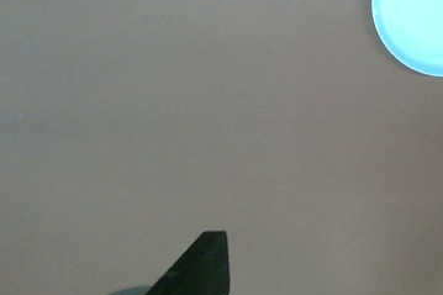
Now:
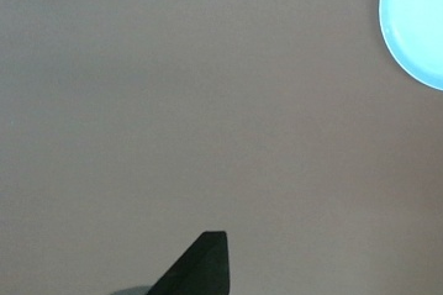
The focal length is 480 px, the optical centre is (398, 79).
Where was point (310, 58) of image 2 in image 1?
[309, 49]
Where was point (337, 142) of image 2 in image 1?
[333, 127]
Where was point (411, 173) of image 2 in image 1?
[401, 155]
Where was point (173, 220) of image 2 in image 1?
[173, 209]
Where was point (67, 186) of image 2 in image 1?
[69, 179]
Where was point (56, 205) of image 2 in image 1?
[56, 198]
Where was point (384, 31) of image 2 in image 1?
[377, 24]
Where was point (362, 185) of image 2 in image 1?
[355, 169]
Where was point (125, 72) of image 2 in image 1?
[133, 64]
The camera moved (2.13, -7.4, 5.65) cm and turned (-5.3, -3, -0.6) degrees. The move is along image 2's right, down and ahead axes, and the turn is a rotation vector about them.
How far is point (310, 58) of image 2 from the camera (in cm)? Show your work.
Same point in image 1: (309, 49)
Lens distortion: small
Corrected for the turn = (309, 49) rotated by (5.3, 3, 0.6) degrees = (335, 4)
Parallax in y = 4 - 58 = -54 px
Pixels from centre = 4 - 79 = -75 px
Depth = (focal length * move down - pixels from centre * move ahead) / parallax = (480 * (-7.4) - (-75) * 5.65) / (-54) = (-3552 - (-423.75)) / (-54) = -3128.25 / (-54) = 57.9 cm
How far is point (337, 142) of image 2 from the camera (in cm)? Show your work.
Same point in image 1: (333, 127)
Lens distortion: small
Corrected for the turn = (333, 127) rotated by (5.3, 3, 0.6) degrees = (358, 82)
Parallax in y = 82 - 142 = -60 px
Pixels from centre = 82 - 79 = 3 px
Depth = (focal length * move down - pixels from centre * move ahead) / parallax = (480 * (-7.4) - 3 * 5.65) / (-60) = (-3552 - 16.95) / (-60) = -3568.95 / (-60) = 59.5 cm
